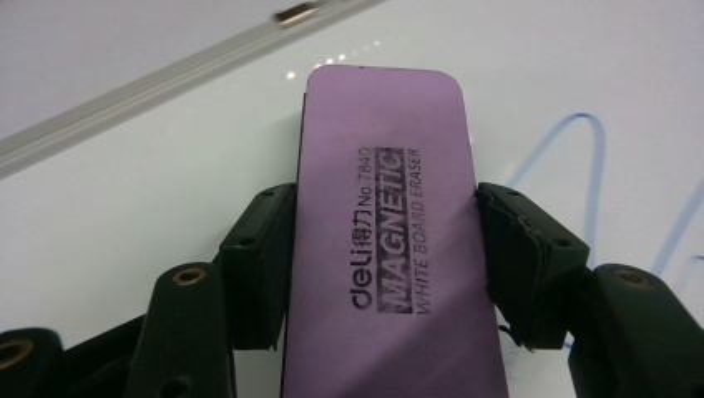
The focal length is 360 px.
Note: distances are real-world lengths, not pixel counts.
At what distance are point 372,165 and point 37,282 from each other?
121 millimetres

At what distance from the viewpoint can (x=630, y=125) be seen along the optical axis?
0.14 metres

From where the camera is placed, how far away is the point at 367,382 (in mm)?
72

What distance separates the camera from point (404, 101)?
101mm

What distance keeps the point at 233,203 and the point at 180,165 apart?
0.092 feet

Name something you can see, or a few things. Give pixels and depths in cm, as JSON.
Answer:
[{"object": "purple eraser", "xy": [386, 241], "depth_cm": 8.4}]

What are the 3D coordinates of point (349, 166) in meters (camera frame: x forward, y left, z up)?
(0.092, 0.001, 0.008)

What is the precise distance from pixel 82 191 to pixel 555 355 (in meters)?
0.17

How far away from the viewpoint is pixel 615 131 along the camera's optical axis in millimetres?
144

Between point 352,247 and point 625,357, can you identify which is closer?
point 625,357

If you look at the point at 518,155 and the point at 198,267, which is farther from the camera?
the point at 518,155

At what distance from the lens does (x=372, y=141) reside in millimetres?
95

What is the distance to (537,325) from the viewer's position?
7.0 cm

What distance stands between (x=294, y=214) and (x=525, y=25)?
5.97 inches

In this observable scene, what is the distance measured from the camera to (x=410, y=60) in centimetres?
16.0

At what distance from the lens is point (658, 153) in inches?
5.49

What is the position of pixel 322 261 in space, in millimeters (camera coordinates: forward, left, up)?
(81, 7, -14)

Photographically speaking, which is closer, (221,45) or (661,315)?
(661,315)
